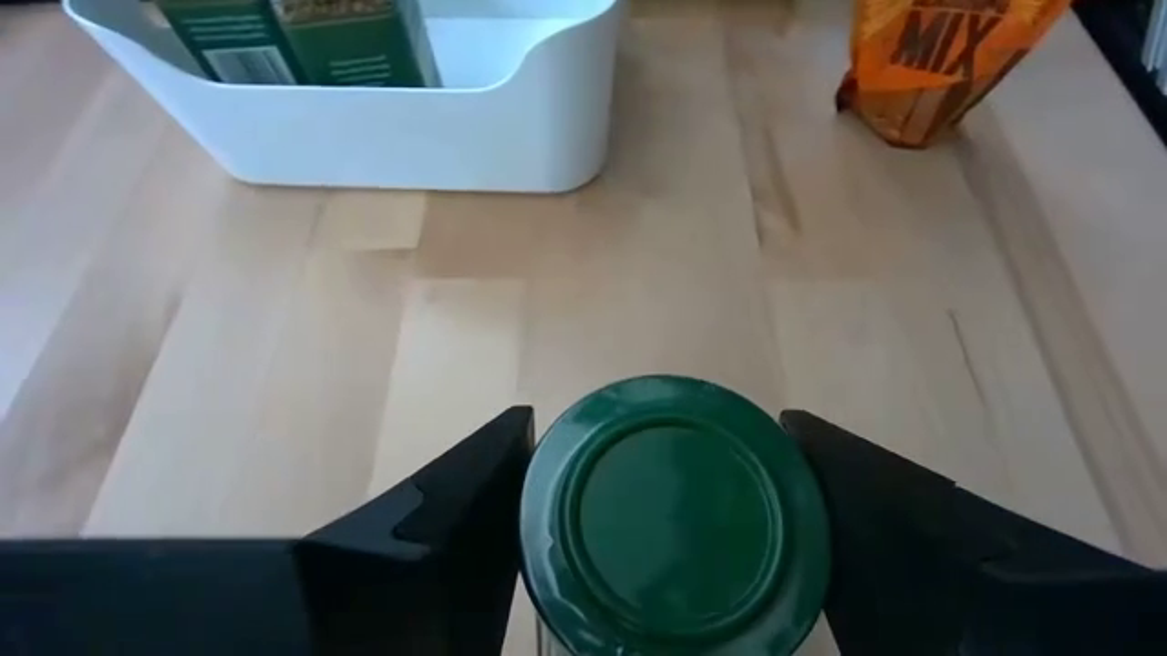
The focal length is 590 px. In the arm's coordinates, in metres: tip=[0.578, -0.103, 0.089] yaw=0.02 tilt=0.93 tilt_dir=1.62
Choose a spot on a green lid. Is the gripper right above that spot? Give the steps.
Green lid: pixel (673, 511)
Where the gripper would land: (643, 436)
Gap right in the image ≈ 0.003 m
Gap up in the image ≈ -0.020 m
Image right, in the arm's axes = (cos(yaw), sin(yaw)) = (cos(0.02), sin(0.02)) = (1.000, 0.020)
Image up, in the arm's axes = (-sin(yaw), cos(yaw)) = (-0.020, 1.000)
Move = gap right · image right + gap up · image up = 0.003 · (1.000, 0.020) + (-0.020) · (-0.020, 1.000) = (0.003, -0.020) m
New position = tip + move = (0.578, -0.103) + (0.003, -0.020) = (0.581, -0.123) m
Length of the move = √(0.003² + (-0.020)²) = 0.02022 m
Lined up (within 0.02 m)? 0.02022 ≥ 0.02, so no
